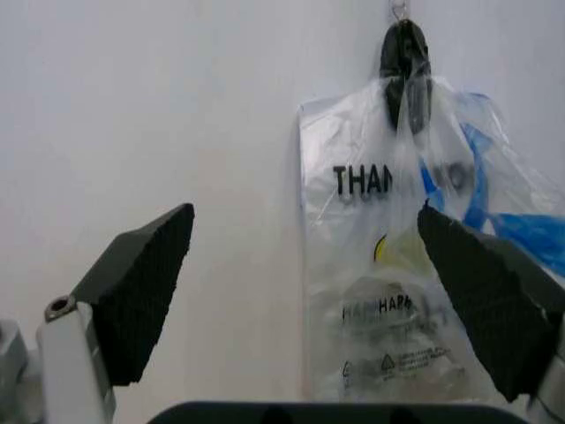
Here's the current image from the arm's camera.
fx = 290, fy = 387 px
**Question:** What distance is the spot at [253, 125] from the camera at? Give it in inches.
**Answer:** It's about 16.1 in away.

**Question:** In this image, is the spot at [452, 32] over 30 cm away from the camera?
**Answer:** yes

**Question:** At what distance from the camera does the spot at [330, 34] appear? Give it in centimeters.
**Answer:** Depth: 41.1 cm.

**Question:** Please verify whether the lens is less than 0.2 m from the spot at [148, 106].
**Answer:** no

